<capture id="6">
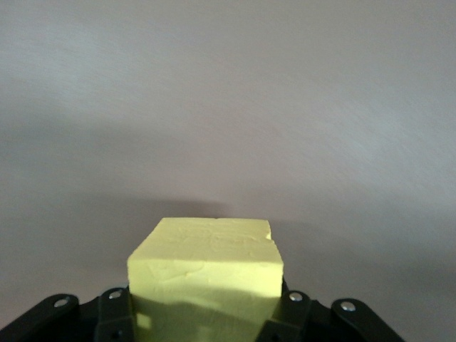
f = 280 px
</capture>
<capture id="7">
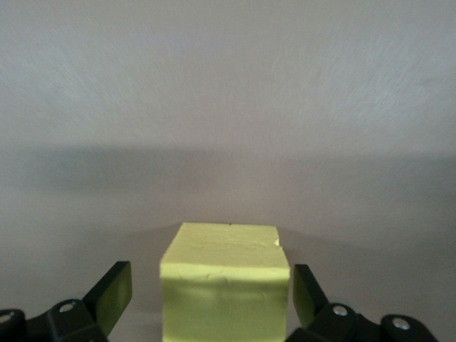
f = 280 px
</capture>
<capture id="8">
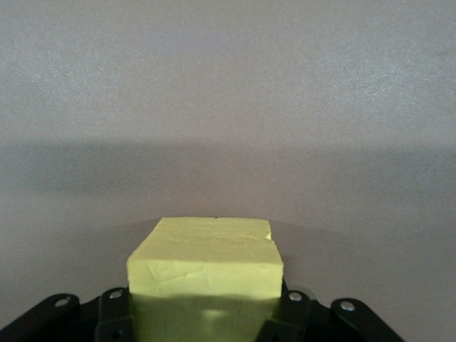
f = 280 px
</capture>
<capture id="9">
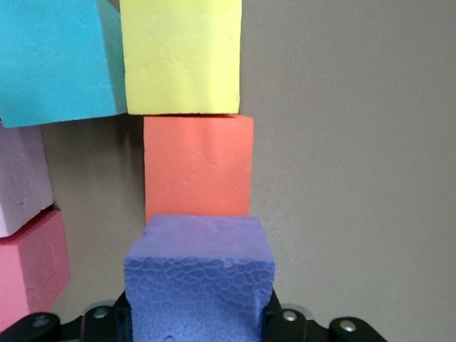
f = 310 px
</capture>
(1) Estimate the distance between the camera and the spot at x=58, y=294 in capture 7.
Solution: 8.0 in.
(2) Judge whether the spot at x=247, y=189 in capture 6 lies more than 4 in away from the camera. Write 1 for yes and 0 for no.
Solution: 1
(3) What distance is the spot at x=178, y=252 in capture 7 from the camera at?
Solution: 5.7 in.
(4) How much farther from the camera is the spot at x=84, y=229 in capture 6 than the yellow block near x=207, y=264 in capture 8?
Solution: 4.5 in.
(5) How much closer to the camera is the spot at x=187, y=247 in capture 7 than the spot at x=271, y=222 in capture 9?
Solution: 3.8 in.
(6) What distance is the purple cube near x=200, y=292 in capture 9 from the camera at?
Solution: 4.8 in.
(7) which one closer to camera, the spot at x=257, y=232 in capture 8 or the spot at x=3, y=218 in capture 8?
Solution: The spot at x=257, y=232 in capture 8.
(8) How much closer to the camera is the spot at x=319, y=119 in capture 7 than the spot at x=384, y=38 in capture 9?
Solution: 2.0 in.
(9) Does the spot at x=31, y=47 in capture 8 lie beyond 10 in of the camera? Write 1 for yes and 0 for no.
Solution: 0
